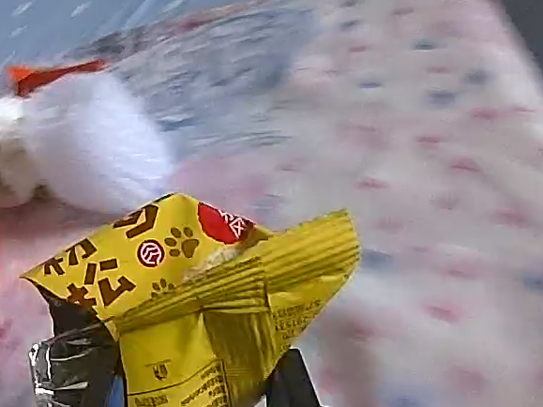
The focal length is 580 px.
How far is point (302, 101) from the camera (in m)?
0.277
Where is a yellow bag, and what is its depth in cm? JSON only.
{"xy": [205, 296], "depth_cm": 10.6}
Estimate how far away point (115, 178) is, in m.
0.271
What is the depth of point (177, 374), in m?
0.106
